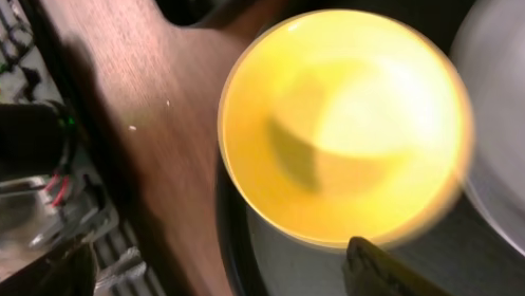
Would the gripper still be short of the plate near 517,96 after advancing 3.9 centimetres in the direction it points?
yes
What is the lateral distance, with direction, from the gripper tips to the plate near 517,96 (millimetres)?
154 millimetres right
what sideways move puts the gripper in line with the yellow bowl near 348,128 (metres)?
0.080 metres right
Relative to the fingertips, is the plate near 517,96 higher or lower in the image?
higher
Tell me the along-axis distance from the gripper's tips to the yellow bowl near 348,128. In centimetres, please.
12.2 centimetres
